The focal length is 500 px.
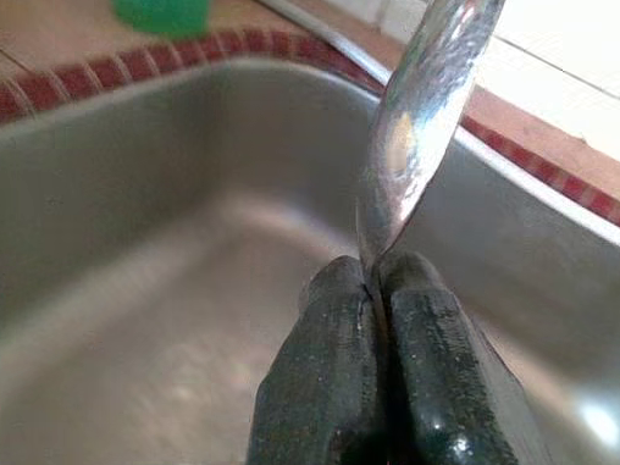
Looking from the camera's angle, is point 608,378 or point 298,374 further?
point 608,378

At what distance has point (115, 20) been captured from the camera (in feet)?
1.012

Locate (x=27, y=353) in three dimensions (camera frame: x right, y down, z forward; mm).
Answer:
(-170, 73, 300)

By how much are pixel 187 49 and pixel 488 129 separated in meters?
0.208

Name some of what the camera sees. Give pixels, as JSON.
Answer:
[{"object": "shiny metal spoon", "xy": [426, 100]}]

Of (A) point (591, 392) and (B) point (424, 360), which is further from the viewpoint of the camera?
(A) point (591, 392)

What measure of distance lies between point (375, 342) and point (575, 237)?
28.6cm

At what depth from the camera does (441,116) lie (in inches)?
3.22

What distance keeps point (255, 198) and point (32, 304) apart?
179mm

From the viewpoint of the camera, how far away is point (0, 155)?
0.237 m

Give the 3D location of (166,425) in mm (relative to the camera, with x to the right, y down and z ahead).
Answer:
(-88, 118, 301)

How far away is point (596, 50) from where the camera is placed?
1.109 feet

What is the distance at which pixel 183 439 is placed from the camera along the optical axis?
0.298m

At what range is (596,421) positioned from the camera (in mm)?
334

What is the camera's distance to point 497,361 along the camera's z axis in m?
0.063

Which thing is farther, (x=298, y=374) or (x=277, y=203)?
(x=277, y=203)

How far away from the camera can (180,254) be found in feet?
1.255

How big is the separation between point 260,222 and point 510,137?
0.674 feet
